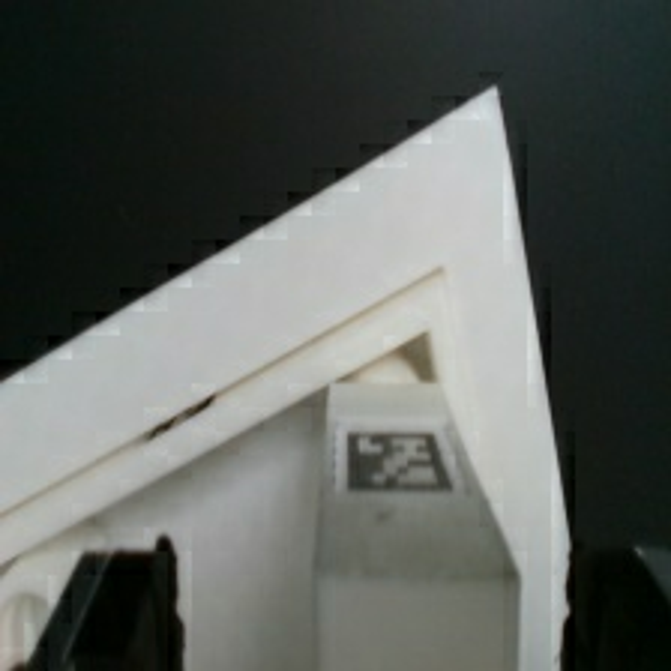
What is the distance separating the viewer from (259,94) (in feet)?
0.467

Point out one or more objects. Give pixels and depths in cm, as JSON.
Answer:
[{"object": "tabletop", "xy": [211, 127], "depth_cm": 14.4}, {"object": "square tag", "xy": [396, 459], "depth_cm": 10.0}]

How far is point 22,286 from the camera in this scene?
154 mm

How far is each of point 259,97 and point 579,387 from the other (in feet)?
0.365

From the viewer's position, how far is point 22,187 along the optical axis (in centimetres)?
15.0

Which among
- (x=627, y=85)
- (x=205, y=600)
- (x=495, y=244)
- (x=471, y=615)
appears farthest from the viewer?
(x=205, y=600)

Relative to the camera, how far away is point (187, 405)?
0.414 feet

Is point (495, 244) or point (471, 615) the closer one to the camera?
point (471, 615)

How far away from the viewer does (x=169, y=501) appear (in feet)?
0.517

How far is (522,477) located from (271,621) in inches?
3.44

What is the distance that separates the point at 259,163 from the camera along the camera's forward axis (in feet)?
0.476

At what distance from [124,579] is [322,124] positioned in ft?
0.303

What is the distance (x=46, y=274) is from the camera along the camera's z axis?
0.501ft

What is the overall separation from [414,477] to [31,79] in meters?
0.135

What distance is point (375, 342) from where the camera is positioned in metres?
0.120

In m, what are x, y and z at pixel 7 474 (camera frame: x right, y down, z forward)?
(-0.093, 0.023, 0.132)

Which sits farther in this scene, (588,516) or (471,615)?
(588,516)

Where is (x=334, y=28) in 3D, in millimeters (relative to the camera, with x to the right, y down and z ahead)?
(-2, -50, 139)
